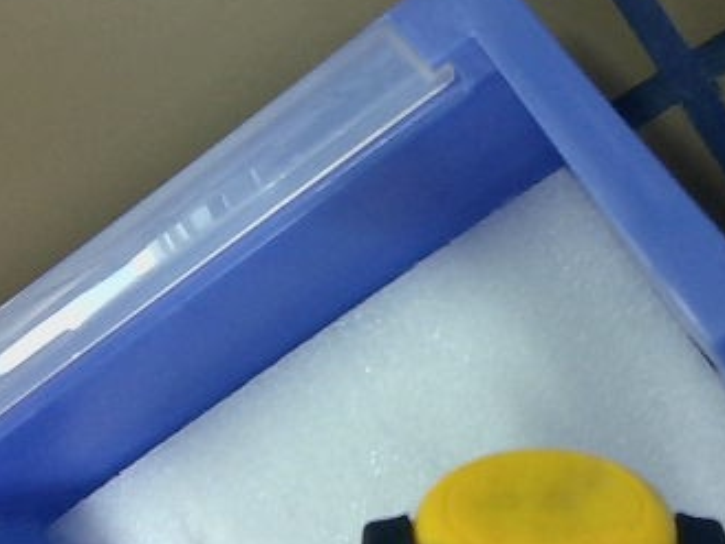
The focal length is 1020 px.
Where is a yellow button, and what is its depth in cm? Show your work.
Location: (545, 538)
Opposite edges: (417, 542), (675, 542)
Apparent size = 675 - 417 = 258 px
Actual size ≈ 3.7 cm
Distance from the camera = focal length × actual size / apparent size = 1020 × 3.7 / 258 = 14.6 cm
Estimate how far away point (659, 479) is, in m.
0.24
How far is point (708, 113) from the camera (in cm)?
27.3
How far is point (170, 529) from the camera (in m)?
0.26
